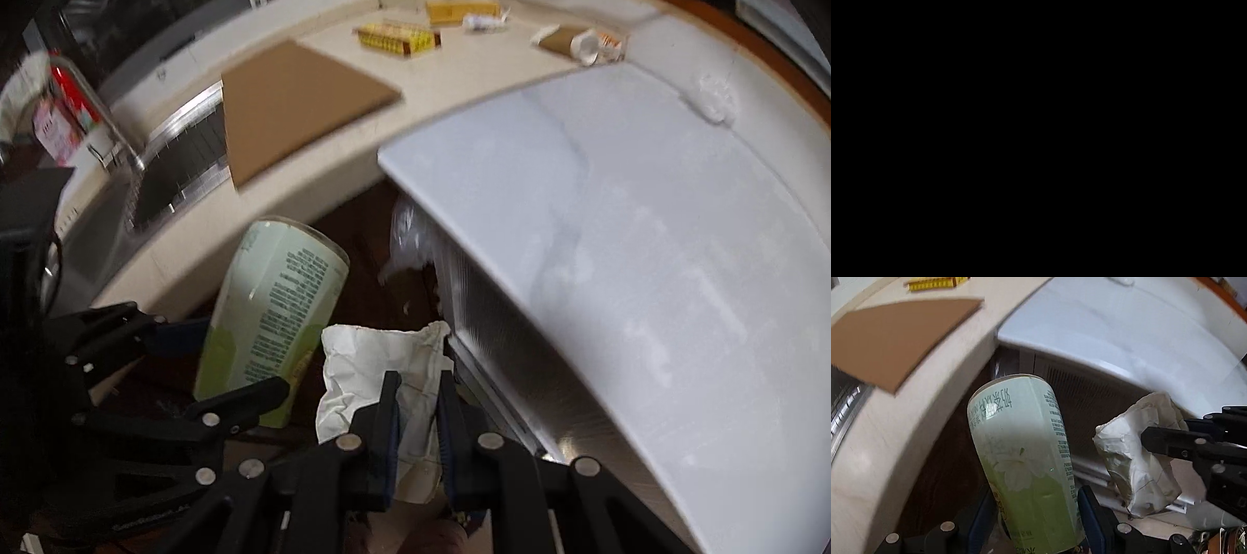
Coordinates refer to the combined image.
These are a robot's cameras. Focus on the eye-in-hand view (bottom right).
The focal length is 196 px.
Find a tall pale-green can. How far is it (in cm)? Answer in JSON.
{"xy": [1031, 467], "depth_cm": 8.8}
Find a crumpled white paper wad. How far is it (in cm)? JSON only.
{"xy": [1135, 461], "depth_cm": 10.3}
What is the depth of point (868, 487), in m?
0.103
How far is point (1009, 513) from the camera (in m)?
0.092
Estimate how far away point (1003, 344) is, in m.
0.199
